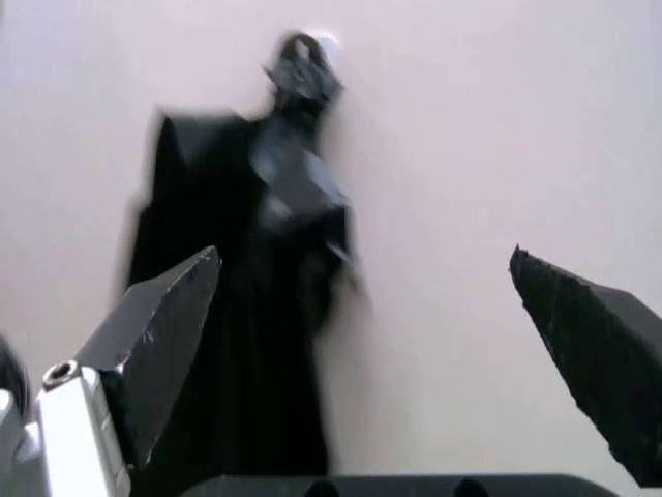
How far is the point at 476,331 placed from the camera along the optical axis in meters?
0.34

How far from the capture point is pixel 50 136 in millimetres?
530

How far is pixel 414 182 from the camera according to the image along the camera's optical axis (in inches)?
14.48

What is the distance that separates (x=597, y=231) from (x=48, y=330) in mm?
728

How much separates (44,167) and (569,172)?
2.358 ft

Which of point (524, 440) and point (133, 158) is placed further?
point (133, 158)

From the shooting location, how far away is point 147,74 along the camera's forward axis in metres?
0.48

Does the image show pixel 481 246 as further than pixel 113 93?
No

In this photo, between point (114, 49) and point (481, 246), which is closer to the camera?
point (481, 246)

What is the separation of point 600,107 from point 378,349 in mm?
284

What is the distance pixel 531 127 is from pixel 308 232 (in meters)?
0.24

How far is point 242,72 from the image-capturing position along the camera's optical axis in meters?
0.43

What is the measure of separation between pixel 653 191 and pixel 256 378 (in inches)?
15.04

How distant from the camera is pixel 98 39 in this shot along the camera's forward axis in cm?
50.7

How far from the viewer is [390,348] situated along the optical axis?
1.214 feet

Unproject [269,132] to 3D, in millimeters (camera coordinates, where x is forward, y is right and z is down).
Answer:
(366, -62, -97)

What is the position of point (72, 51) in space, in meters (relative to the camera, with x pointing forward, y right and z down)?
(0.522, -0.397, -0.234)

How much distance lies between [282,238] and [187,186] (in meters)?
0.10

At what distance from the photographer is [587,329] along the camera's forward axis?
0.09 metres

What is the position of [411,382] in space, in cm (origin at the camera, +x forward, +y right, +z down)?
(36.2, 9.2, 10.7)

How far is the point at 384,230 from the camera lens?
37.6 centimetres
